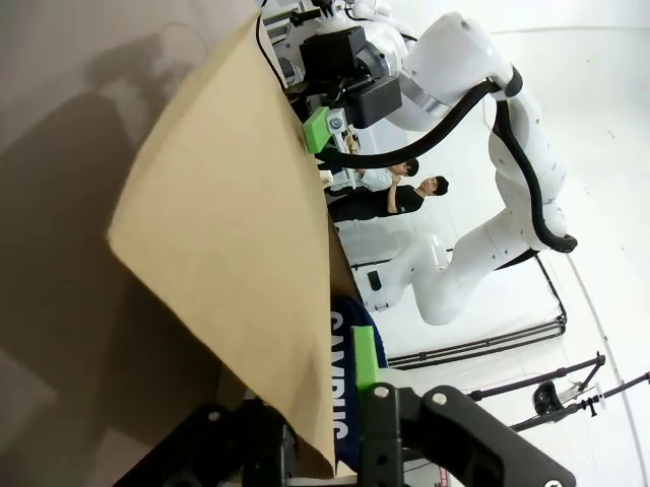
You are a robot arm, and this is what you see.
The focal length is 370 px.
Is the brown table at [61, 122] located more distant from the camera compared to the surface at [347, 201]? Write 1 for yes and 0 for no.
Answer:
0
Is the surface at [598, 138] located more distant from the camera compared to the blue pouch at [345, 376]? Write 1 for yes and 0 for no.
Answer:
1
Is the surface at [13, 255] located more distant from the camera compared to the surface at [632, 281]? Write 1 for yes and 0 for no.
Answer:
0
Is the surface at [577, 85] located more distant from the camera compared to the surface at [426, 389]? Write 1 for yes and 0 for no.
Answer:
1
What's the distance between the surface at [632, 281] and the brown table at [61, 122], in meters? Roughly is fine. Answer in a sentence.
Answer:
A straight line from the surface at [632, 281] to the brown table at [61, 122] would be 3.4 m long.
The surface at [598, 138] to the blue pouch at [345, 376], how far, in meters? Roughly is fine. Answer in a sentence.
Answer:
The estimated distance from the blue pouch at [345, 376] to the surface at [598, 138] is 4.3 m.
